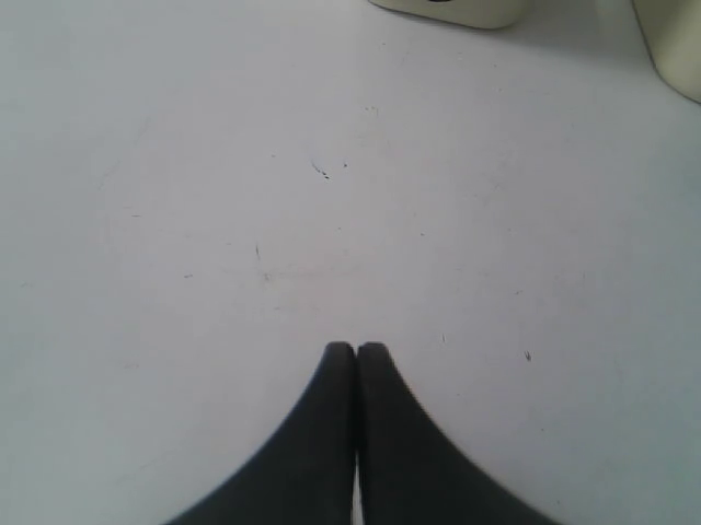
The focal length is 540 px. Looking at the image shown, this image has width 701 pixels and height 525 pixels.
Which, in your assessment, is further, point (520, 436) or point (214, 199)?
point (214, 199)

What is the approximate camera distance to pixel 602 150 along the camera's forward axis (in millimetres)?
376

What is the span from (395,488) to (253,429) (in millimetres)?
158

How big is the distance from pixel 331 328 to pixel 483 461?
8.4 cm

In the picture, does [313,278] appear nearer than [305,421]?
No

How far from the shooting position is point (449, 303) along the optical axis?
26.8 centimetres

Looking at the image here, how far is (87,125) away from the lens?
31.3 centimetres

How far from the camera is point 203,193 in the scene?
292 millimetres

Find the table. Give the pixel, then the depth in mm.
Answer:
(220, 219), 281 mm

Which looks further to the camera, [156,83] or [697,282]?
[156,83]

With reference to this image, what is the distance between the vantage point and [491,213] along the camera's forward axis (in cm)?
31.5

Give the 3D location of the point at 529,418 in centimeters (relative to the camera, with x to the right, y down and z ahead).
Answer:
(7.8, 7.8, 23.4)

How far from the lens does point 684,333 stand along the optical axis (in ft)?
0.92

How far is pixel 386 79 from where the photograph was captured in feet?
1.29

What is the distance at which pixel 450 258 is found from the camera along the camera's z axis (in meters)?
0.29

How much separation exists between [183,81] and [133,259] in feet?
0.49

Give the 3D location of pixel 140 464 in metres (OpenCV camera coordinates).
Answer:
(-0.076, 0.082, 0.198)

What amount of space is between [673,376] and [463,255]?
0.11 meters
